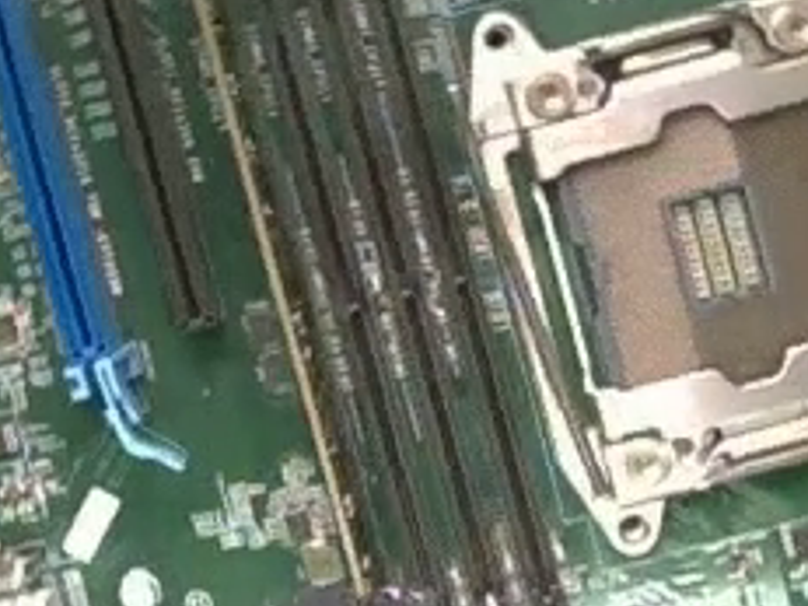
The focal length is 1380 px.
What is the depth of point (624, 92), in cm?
25.0
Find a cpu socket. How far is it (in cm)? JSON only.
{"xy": [704, 201], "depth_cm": 25.3}
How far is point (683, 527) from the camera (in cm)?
25.7
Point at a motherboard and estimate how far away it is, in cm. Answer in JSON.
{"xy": [278, 82], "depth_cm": 25.5}
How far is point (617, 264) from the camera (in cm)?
25.4
